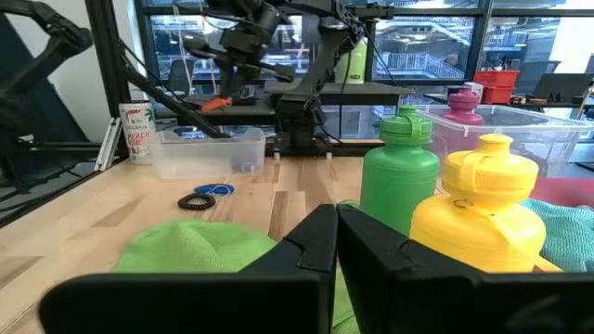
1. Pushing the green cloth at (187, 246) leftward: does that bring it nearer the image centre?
no
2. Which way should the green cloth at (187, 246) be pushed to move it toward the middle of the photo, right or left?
right
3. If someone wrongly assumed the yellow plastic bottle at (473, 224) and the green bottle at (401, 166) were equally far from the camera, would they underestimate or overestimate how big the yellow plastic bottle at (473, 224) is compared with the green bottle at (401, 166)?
overestimate
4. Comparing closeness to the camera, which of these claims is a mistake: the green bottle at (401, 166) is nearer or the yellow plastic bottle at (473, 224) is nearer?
the green bottle is nearer
